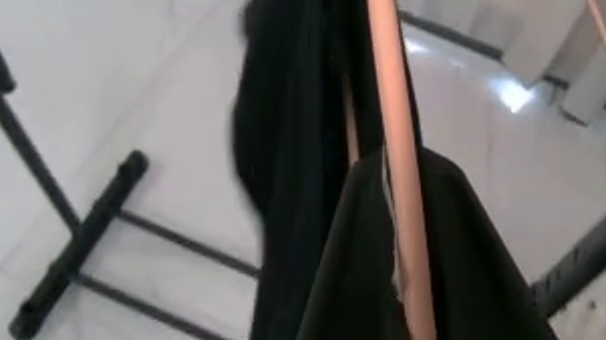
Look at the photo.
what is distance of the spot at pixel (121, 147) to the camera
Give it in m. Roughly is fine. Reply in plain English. The spot at pixel (121, 147) has a depth from the camera of 1.3 m.
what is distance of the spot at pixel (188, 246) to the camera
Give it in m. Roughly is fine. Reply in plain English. The spot at pixel (188, 246) has a depth from the camera of 1.2 m.
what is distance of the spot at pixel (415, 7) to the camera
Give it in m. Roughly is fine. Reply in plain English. The spot at pixel (415, 7) has a depth from the camera of 1.5 m.
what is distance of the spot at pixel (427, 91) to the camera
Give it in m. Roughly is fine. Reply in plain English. The spot at pixel (427, 91) has a depth from the camera of 1.4 m.
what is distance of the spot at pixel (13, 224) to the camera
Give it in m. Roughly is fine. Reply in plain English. The spot at pixel (13, 224) has a depth from the camera of 1.2 m.
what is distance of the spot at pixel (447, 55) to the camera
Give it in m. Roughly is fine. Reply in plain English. The spot at pixel (447, 55) has a depth from the camera of 1.5 m.
